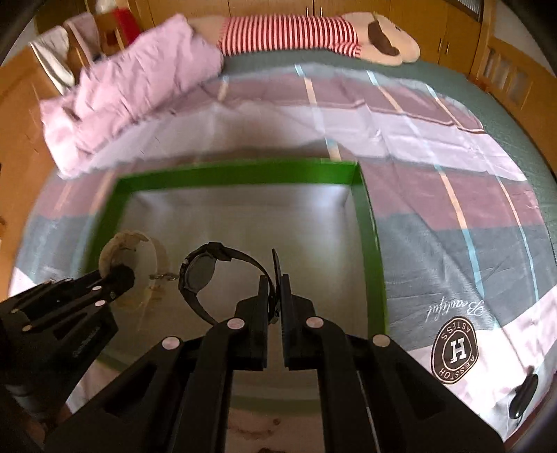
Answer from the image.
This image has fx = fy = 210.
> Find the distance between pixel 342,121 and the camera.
Approximately 33.1 cm.
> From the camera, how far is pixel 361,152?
Approximately 28.9 cm.
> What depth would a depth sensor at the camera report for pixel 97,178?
Approximately 31.8 cm.
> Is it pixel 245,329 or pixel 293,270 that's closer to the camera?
Pixel 245,329.
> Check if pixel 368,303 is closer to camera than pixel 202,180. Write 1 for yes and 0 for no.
1
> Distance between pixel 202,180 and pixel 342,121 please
Approximately 26.5 cm.
